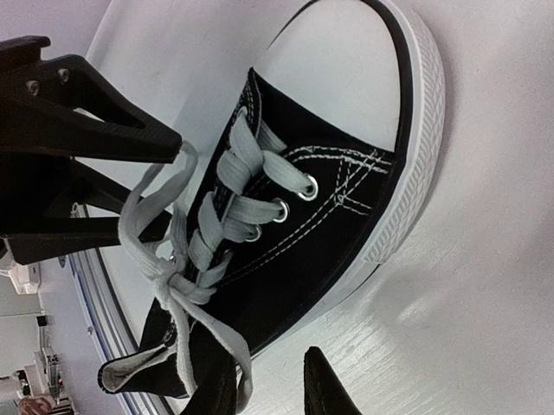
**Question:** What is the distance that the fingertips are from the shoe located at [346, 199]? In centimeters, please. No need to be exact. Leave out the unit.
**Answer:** 6

